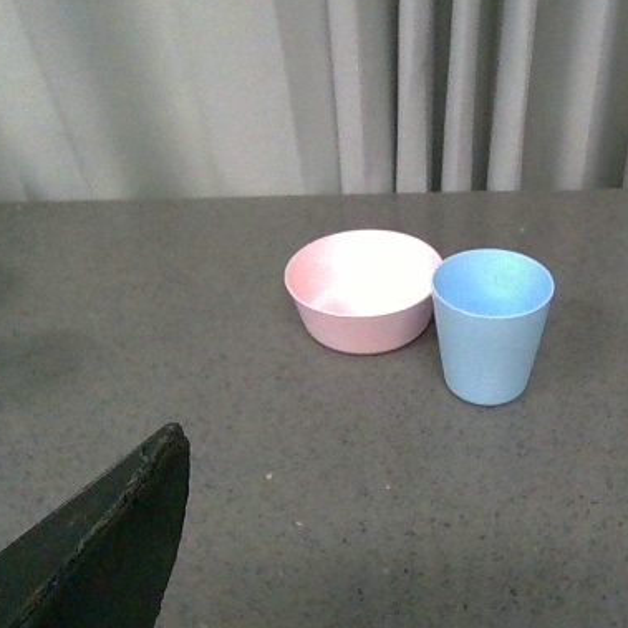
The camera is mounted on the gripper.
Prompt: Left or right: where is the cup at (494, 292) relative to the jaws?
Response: Easy: right.

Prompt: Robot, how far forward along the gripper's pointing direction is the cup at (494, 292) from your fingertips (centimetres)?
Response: 31.9 cm along the approach axis.

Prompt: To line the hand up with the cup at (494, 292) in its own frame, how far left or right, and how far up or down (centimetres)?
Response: It's 5.3 cm to the right and 16.0 cm down.

